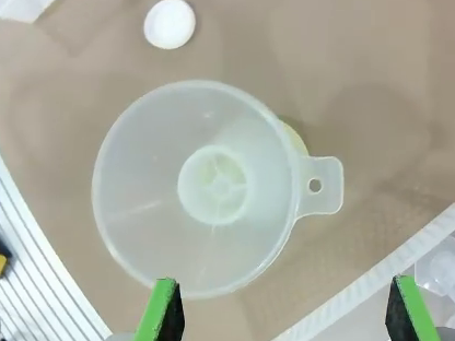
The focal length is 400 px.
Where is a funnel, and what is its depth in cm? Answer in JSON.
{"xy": [206, 185], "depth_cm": 22.9}
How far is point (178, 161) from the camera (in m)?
0.220
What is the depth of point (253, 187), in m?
0.220
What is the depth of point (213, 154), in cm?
22.3
